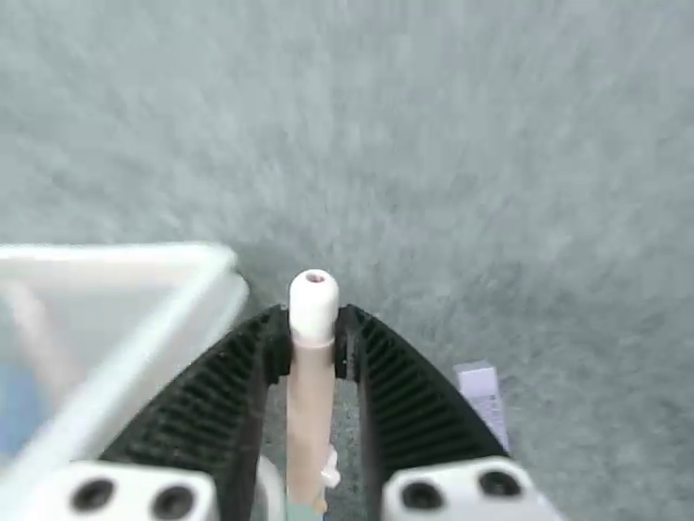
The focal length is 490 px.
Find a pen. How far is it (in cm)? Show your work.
Location: (306, 413)
Opposite edges: (286, 392), (333, 393)
Apparent span = sqrt((333 - 286)^2 + (393 - 392)^2) = 47 px
Actual span: about 1.4 cm
Distance = focal length * actual span / apparent span = 490 * 1.4 / 47 = 14.6 cm
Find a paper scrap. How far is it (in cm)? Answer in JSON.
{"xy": [479, 394], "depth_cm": 19.9}
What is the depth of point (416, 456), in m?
0.09
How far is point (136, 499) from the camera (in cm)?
7.0
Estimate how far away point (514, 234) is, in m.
0.21
